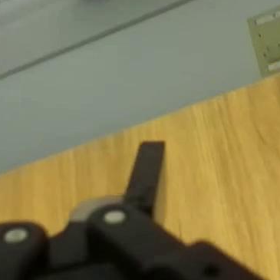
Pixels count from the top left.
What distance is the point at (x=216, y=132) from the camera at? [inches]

16.3 in.

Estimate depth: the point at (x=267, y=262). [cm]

36.5 cm.

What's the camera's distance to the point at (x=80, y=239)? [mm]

119 mm.

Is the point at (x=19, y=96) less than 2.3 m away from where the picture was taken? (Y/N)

Y.

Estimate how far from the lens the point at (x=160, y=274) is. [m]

0.094 m.

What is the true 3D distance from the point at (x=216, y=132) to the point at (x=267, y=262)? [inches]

4.0 in.

